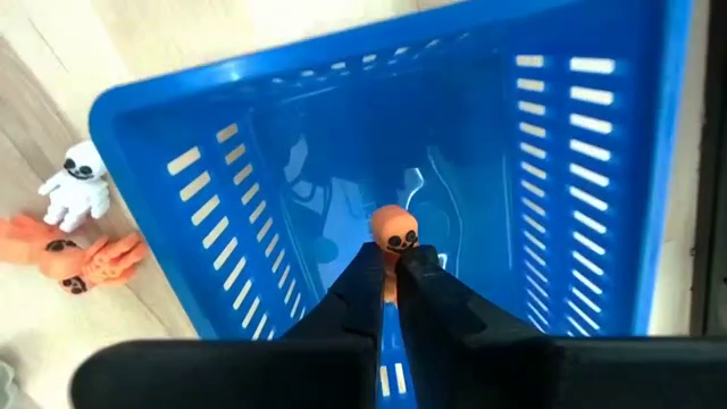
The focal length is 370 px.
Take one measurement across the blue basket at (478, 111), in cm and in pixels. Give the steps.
True span: about 12.0 cm
Edge pixels: (112, 172), (668, 166)
Span in pixels = sqrt((668 - 112)^2 + (172 - 166)^2) = 556 px
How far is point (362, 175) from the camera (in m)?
0.138
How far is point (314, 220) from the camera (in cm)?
14.4
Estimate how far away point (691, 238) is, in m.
0.152
